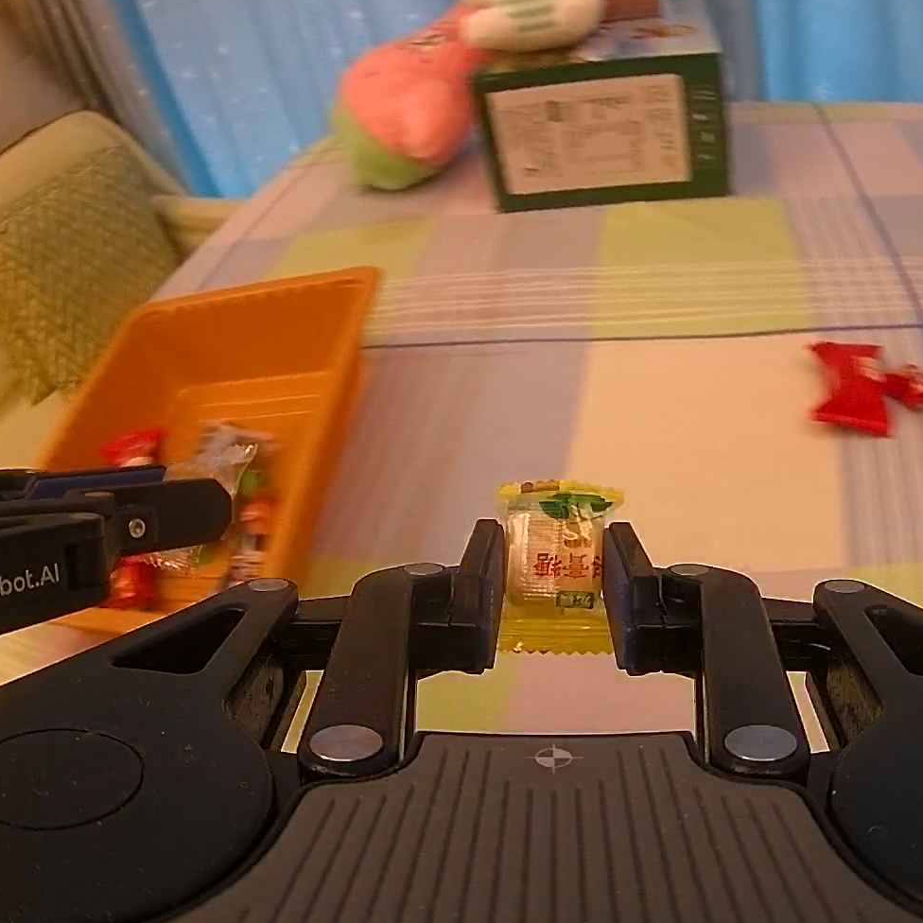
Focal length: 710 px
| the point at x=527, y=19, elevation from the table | 16.0 centimetres. |
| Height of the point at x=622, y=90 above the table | 9.9 centimetres. |
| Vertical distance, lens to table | 28.9 centimetres. |
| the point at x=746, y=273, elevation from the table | 0.0 centimetres. |
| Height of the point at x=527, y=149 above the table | 5.6 centimetres. |
